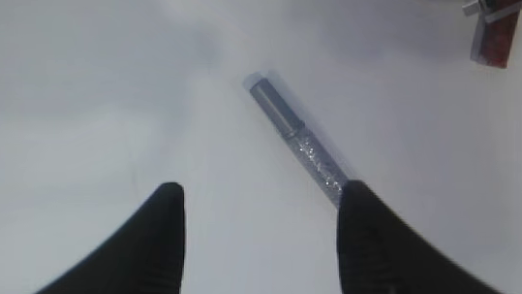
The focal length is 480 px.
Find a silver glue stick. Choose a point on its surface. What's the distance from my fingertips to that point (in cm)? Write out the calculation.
Where the fingertips would meet: at (262, 214), depth ≈ 12.0 cm
Silver glue stick: at (296, 145), depth ≈ 24.8 cm
Forward = object depth − fingertip depth = 24.8 − 12.0 = 12.8 cm
Right of the fingertips ≈ 2.1 cm
Down from the fingertips ≈ -0.3 cm
Total distance = √(forward² + right² + down²) = √(12.8² + 2.1² + (-0.3)²) = 13.0 cm
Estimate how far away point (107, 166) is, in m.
0.249
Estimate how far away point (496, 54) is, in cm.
25.6
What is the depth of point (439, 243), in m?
0.267
